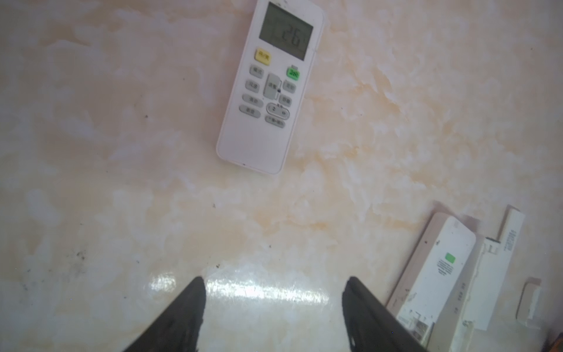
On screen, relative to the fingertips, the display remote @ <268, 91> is higher.
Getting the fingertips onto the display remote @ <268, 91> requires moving 0.2 cm to the left, 7.4 cm up and 9.9 cm forward.
